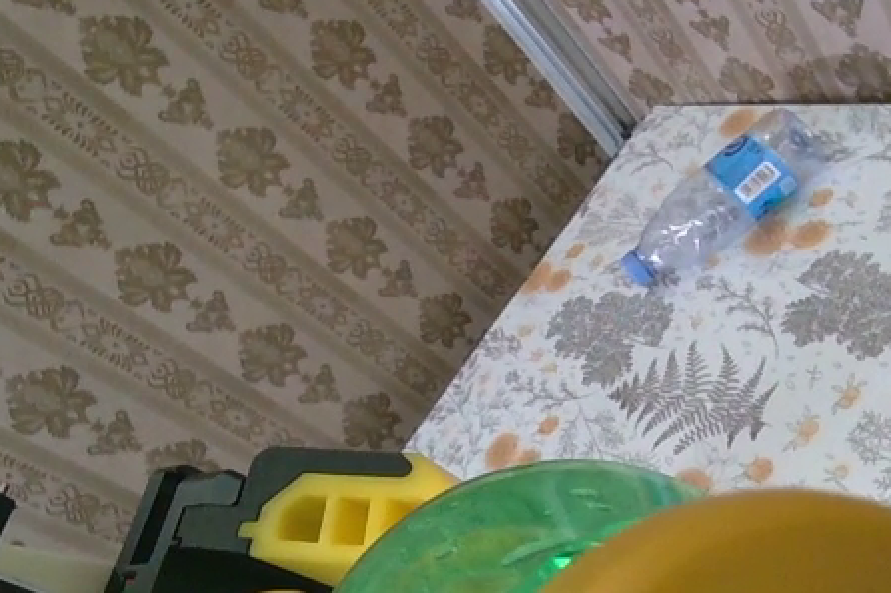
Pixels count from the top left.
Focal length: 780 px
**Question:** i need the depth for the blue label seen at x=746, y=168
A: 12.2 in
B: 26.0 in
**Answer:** B

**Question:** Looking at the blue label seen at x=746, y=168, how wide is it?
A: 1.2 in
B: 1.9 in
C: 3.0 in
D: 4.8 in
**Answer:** B

